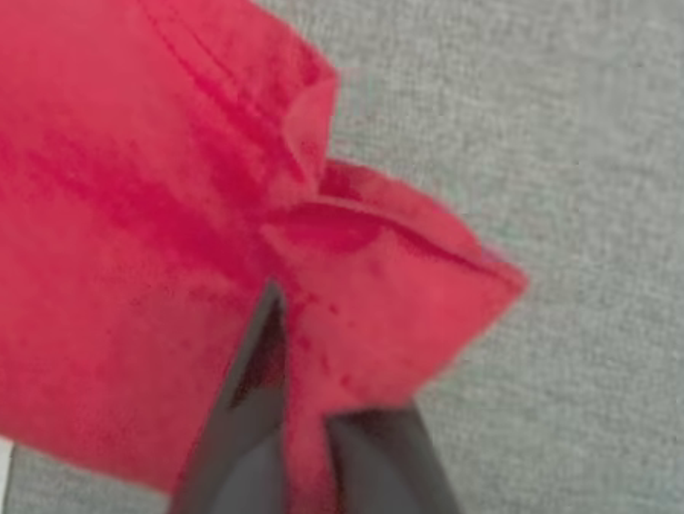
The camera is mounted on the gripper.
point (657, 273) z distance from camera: 6.4 inches
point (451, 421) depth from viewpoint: 6.2 inches
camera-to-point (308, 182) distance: 5.6 inches
